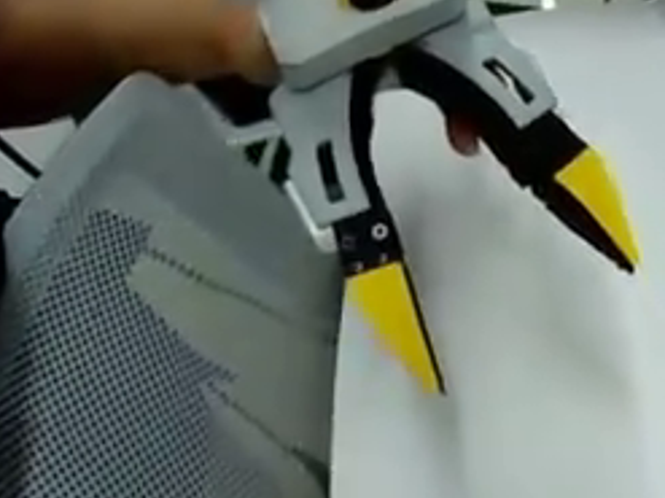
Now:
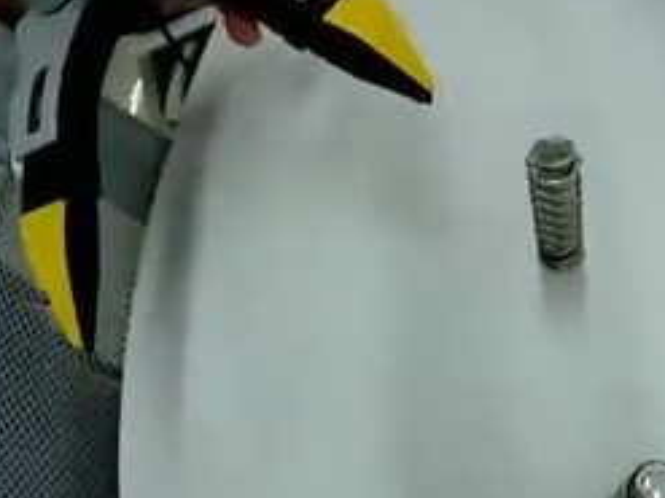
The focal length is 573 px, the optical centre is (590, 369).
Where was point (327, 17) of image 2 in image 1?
[557, 176]
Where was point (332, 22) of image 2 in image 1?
[561, 183]
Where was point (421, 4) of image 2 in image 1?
hidden
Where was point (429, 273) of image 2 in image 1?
[629, 379]
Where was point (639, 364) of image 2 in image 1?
out of view
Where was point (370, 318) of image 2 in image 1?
[584, 413]
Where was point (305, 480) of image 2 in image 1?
out of view
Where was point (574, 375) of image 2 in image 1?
out of view
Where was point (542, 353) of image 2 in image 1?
out of view
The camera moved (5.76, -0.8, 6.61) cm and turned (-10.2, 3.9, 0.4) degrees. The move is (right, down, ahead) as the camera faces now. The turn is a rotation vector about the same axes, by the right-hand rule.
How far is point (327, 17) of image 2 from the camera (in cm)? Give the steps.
Match in image 1: (557, 176)
Lens distortion: too large to triangulate
Depth by eye ~ 14.6 cm
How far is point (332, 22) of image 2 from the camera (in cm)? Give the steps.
Match in image 1: (561, 183)
Lens distortion: too large to triangulate
Depth by eye ~ 14.7 cm
